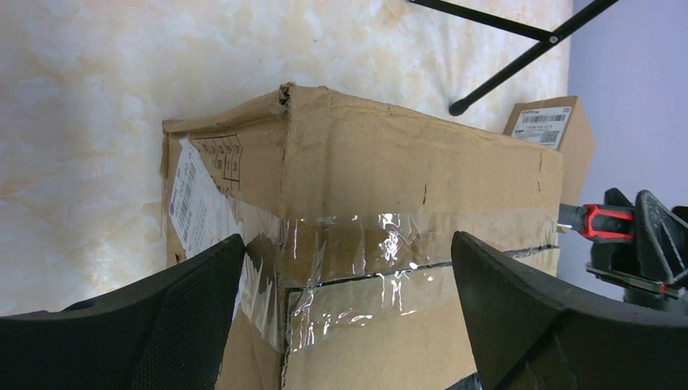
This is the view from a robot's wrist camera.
closest to cam between pixel x=217, y=73 and pixel x=440, y=243?
(A) pixel x=217, y=73
(B) pixel x=440, y=243
(B)

Do you think pixel x=304, y=183 or pixel x=154, y=210 is closer to the camera?
(A) pixel x=154, y=210
(B) pixel x=304, y=183
(B)

When you look at this picture and think about how far things are from the camera, which would you say is nearer, pixel x=81, y=259 or pixel x=403, y=227?
(A) pixel x=81, y=259
(B) pixel x=403, y=227
(B)

Under 140 millimetres from the camera, pixel x=195, y=157?
(A) No
(B) Yes
(A)

